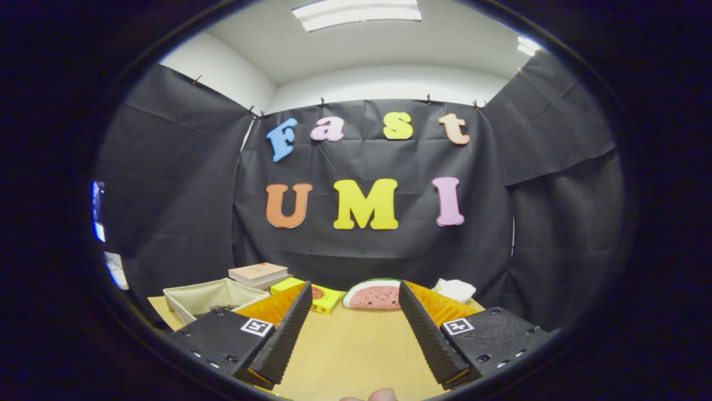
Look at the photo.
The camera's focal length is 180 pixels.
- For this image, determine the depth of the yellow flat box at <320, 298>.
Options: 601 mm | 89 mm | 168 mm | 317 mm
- 601 mm
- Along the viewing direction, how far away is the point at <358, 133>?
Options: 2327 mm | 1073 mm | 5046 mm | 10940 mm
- 1073 mm
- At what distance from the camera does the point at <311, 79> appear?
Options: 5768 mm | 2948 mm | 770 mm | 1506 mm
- 1506 mm
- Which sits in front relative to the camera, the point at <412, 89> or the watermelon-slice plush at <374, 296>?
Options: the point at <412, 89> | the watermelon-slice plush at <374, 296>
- the watermelon-slice plush at <374, 296>
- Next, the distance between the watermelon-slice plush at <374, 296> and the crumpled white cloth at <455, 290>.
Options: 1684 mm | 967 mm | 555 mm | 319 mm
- 319 mm
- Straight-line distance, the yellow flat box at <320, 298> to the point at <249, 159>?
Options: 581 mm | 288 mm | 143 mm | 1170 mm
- 1170 mm
